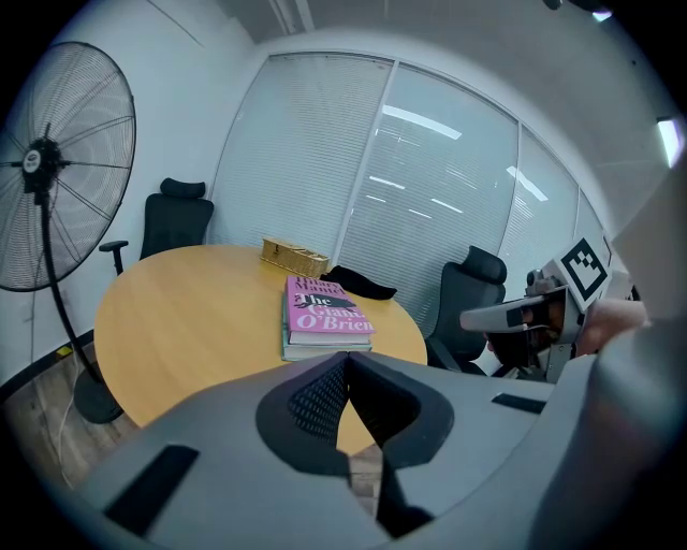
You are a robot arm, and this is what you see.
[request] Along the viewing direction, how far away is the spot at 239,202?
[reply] The spot at 239,202 sits about 37.2 inches away.
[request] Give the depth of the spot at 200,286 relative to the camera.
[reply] Close to 13.2 inches.
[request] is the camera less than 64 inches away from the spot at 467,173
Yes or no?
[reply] yes
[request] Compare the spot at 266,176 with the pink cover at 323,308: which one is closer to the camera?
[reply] It's the pink cover at 323,308.
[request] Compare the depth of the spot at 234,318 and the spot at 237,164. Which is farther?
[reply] The spot at 237,164, I'd say.
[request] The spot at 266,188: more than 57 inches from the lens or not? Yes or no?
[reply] no
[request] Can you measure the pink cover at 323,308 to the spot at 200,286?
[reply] Roughly 13.0 inches in a straight line.
